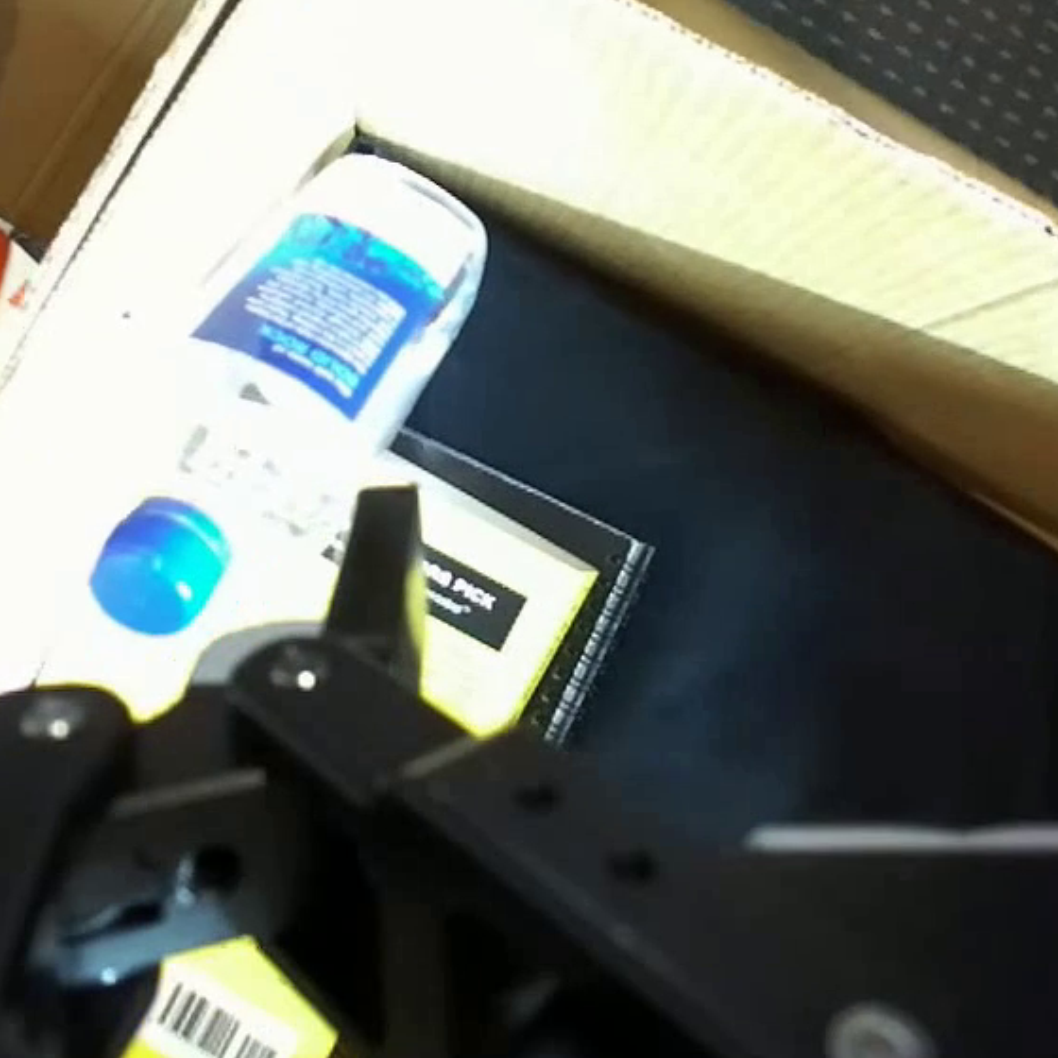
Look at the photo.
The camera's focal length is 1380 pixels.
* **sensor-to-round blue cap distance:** 33.2 cm
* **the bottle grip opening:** 5.7 cm
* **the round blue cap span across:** 2.7 cm
